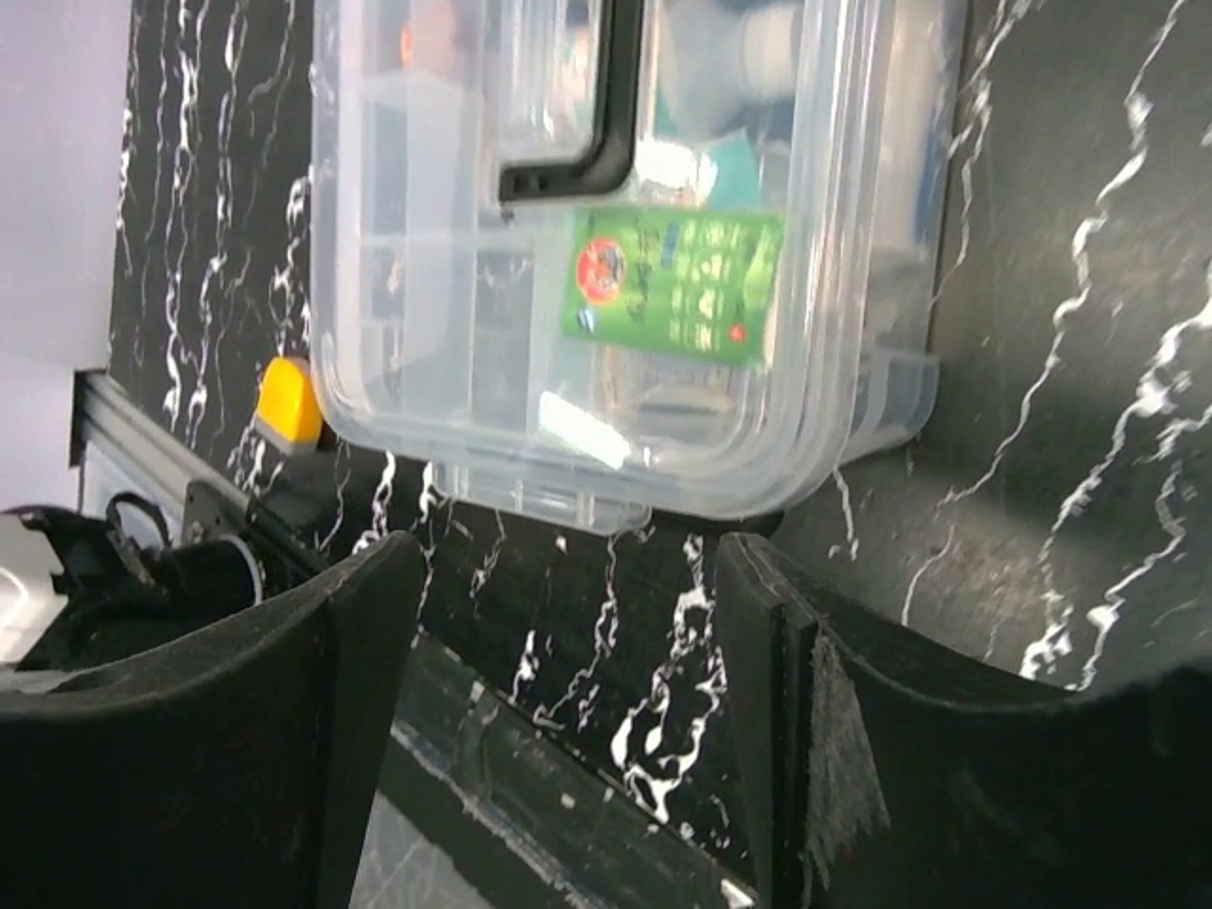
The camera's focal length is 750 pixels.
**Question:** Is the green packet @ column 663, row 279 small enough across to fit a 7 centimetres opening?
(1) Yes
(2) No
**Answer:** (1)

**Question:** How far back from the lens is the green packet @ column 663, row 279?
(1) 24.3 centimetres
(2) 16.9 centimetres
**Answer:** (2)

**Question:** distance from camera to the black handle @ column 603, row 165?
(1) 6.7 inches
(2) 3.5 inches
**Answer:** (1)

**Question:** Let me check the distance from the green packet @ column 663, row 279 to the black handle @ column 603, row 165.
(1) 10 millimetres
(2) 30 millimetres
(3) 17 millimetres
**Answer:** (2)

